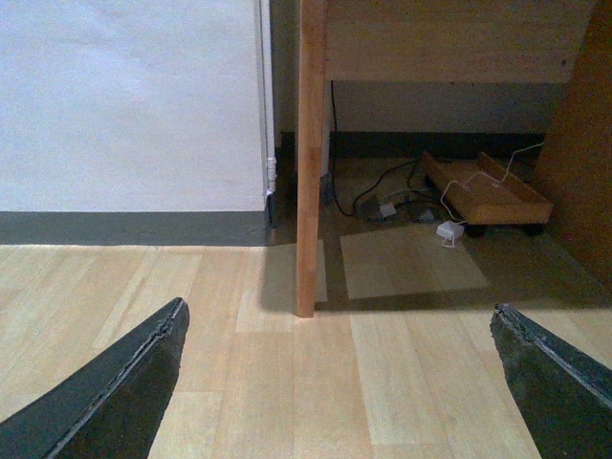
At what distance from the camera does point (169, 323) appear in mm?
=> 88 mm
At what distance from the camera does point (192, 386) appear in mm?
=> 690 mm
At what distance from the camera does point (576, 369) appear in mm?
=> 74 mm
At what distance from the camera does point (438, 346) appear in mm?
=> 768 mm
